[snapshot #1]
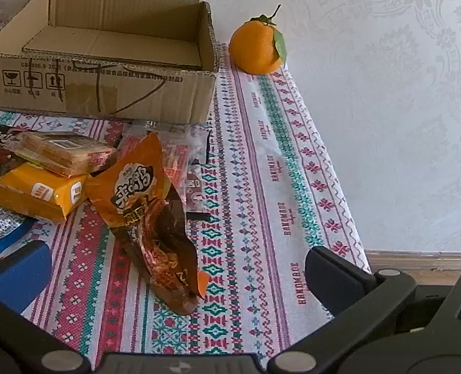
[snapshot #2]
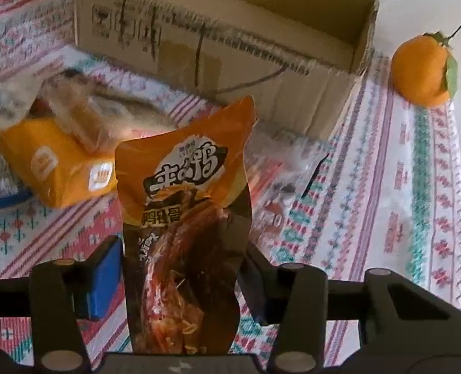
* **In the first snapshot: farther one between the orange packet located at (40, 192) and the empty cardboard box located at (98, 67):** The empty cardboard box
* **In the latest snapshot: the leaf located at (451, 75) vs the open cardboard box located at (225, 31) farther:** The leaf
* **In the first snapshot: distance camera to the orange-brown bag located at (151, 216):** 11.1 in
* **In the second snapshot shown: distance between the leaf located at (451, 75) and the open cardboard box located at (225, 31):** 11.1 in
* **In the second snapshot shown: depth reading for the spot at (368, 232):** 10.5 in
